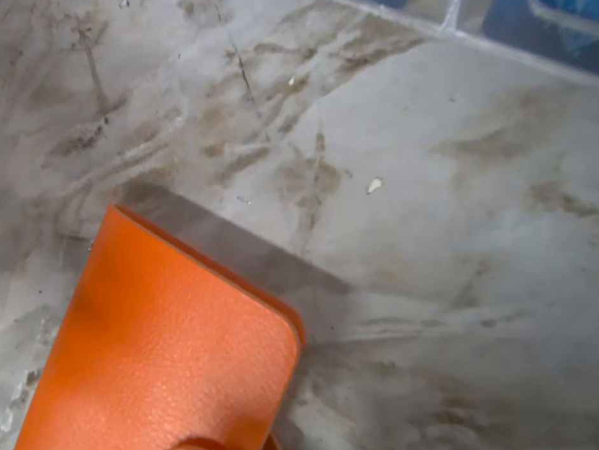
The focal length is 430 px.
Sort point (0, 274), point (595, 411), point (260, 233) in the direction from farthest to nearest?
point (0, 274) > point (260, 233) > point (595, 411)

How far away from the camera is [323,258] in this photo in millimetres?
118

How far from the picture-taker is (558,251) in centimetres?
10.6

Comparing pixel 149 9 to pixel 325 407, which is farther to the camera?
pixel 149 9

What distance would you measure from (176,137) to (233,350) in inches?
2.62

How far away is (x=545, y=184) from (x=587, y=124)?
1.4 cm

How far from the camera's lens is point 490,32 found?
4.36 inches

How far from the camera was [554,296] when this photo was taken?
105 mm

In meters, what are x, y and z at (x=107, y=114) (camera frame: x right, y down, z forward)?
(-0.066, -0.035, 0.141)

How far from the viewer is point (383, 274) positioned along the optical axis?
11.4 cm

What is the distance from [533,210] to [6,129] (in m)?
0.175

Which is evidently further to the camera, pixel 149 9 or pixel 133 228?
pixel 149 9

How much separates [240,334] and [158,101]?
7.8 centimetres

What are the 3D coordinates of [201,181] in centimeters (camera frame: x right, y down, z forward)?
(-3.1, -1.2, 12.9)

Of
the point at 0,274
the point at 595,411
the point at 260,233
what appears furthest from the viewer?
the point at 0,274

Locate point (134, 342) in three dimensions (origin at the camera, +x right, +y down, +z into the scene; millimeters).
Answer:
(-45, 30, 110)

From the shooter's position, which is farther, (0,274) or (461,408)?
(0,274)

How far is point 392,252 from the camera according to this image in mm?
114

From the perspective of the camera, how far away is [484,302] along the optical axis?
0.353ft

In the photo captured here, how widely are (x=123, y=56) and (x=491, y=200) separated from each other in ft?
0.390

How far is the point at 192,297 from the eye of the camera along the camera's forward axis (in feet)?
0.348

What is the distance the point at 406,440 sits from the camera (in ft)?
0.356

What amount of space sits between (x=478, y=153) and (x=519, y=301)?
0.033m
